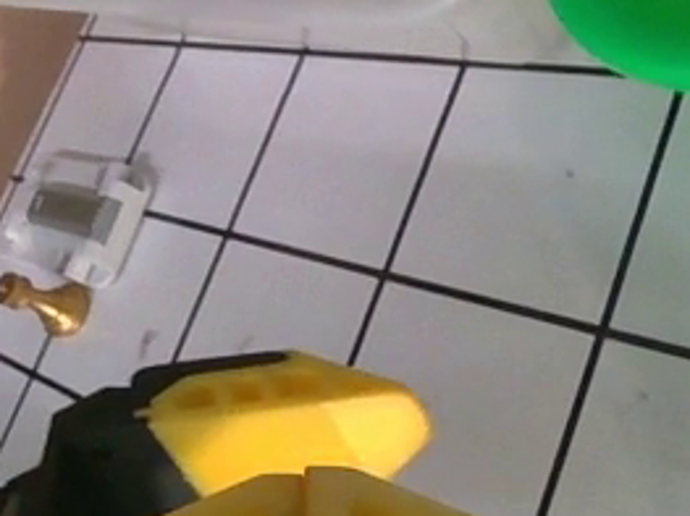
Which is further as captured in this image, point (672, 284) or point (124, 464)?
point (672, 284)

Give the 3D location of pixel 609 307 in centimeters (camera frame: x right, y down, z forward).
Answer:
(9.2, 1.7, 37.2)

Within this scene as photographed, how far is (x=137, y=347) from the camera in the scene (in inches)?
20.07

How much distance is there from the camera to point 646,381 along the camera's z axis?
35.6 centimetres

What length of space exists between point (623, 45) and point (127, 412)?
166 millimetres

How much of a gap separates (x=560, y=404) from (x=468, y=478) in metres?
0.043

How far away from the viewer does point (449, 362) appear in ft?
1.321

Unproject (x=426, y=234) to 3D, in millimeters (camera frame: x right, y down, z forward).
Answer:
(33, -10, 431)

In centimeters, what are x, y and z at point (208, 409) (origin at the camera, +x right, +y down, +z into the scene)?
(-3.1, 3.4, 24.1)

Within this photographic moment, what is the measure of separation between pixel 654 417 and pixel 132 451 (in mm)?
186

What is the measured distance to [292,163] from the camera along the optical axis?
0.492 metres

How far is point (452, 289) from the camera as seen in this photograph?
0.415 meters

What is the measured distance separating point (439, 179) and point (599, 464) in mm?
137

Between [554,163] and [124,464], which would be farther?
[554,163]

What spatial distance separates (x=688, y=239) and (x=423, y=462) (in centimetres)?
12.5

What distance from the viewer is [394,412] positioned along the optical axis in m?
0.243

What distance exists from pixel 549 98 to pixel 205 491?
0.785 feet

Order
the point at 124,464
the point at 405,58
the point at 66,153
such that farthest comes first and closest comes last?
the point at 66,153 → the point at 405,58 → the point at 124,464

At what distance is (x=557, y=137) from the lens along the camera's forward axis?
410 millimetres

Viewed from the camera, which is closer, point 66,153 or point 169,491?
point 169,491

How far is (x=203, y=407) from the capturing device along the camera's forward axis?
24.9 centimetres

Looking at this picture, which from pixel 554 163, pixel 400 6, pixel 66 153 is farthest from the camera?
pixel 66 153

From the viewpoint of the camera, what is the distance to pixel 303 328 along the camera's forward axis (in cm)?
45.3
